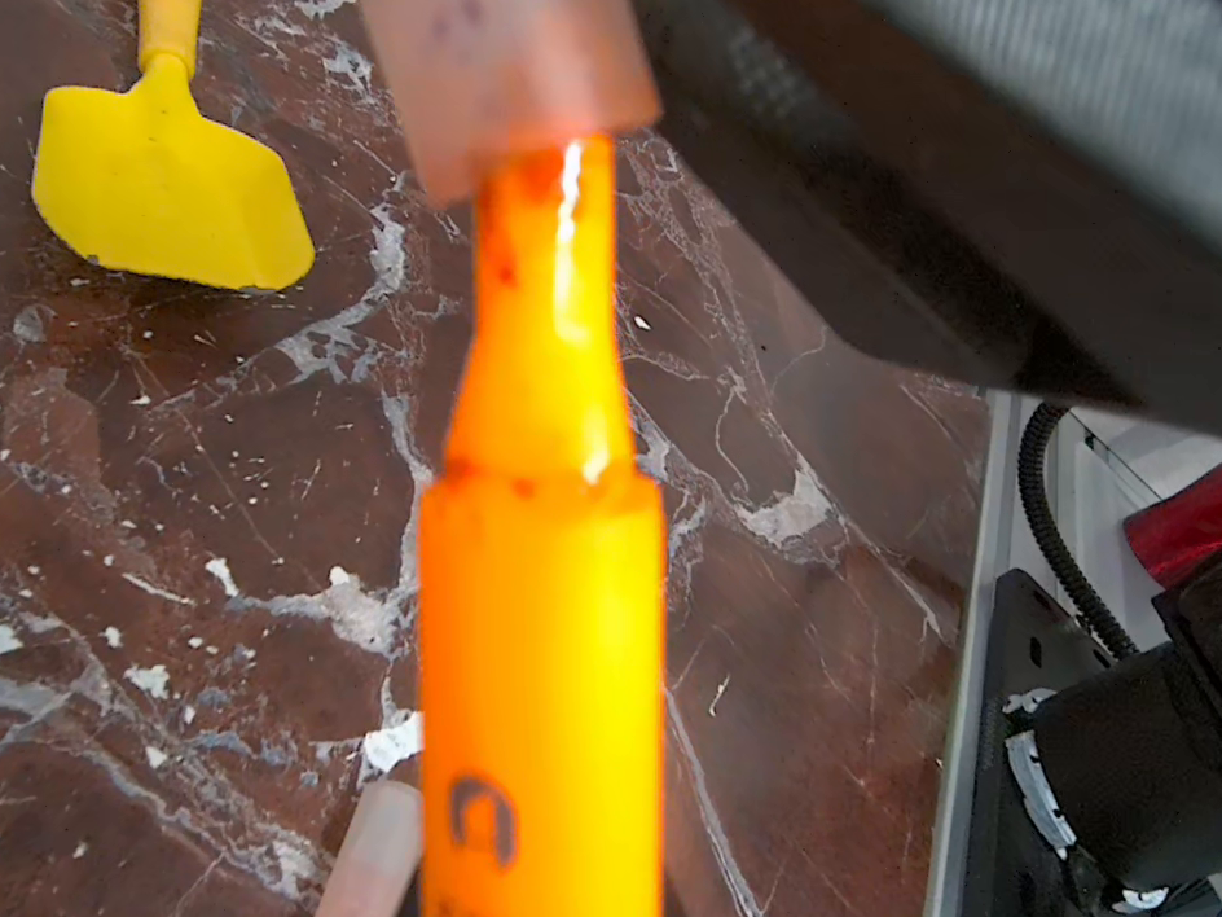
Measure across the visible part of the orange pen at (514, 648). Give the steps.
Physical span ≈ 1.4 cm
Opposite edges: (420, 648), (664, 648)
Span in pixels = 664 - 420 = 244 px
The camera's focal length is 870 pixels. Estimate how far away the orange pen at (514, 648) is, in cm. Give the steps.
Distance = focal length · physical span / span in pixels = 870 · 1.4 / 244 = 5.0 cm
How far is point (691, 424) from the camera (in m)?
0.346
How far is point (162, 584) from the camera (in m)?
0.200
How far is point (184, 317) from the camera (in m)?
0.246
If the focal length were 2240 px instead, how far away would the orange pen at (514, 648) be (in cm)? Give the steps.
Distance = focal length · physical span / span in pixels = 2240 · 1.4 / 244 = 12.9 cm
